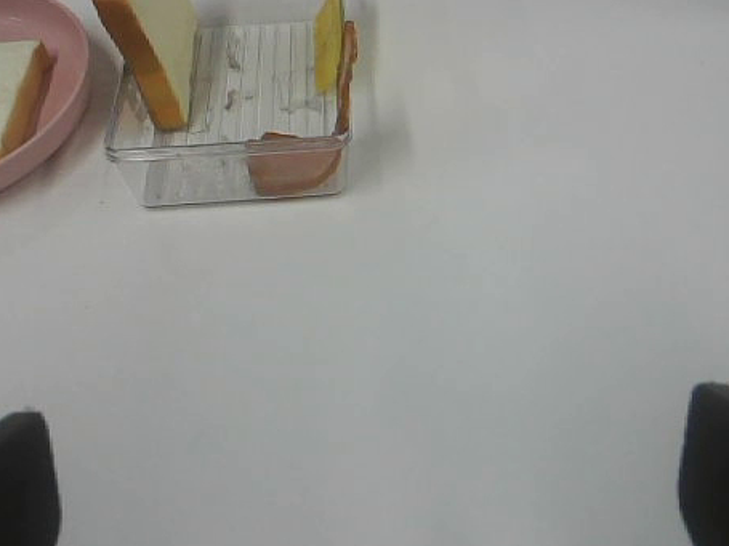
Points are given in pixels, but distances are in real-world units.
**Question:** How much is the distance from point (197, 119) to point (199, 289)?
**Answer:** My estimate is 136 mm.

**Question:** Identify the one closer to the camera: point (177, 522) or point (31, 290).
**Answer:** Going with point (177, 522).

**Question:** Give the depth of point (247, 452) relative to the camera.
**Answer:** Looks like 361 mm.

